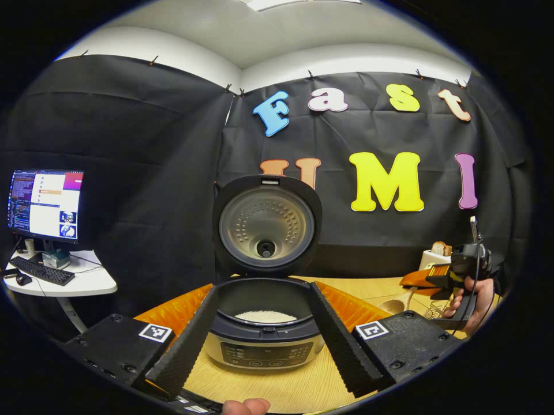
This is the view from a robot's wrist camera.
Report the depth value at the orange mat near (174, 309). Give it in cm.
about 8.9 centimetres
From the camera's point of view, is the rice cooker near (266, 340) more than 9 centimetres away? Write 1 for yes and 0 for no.
1
I'd like the distance from the camera to the point at (242, 274). Give it in cm.
about 36.9 centimetres
